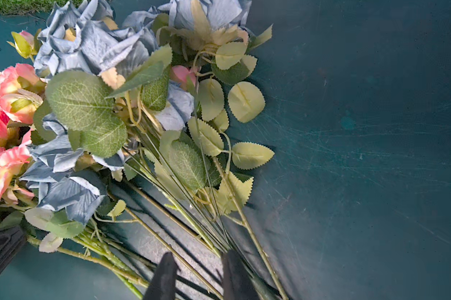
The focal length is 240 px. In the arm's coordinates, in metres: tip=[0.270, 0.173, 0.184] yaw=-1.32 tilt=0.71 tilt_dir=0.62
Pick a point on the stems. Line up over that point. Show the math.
Stems: at (223, 234)
Where the gripper would land: (241, 217)
Offset right in the picture ≈ -0.020 m
Offset up in the picture ≈ -0.019 m
Picture right, in the arm's axes = (cos(yaw), sin(yaw)) = (cos(-1.32), sin(-1.32)) = (0.248, -0.969)
Picture up, in the arm's axes = (-sin(yaw), cos(yaw)) = (0.969, 0.248)
Move = offset right × picture right + offset up × picture up = -0.020 × (0.248, -0.969) + (-0.019) × (0.969, 0.248) = (-0.023, 0.015) m
New position = tip + move = (0.270, 0.173) + (-0.023, 0.015) = (0.247, 0.188) m
Distance to move = √((-0.023)² + 0.015²) = 0.027 m
Already lined up (within 0.02 m)? 0.027 ≥ 0.02, so no
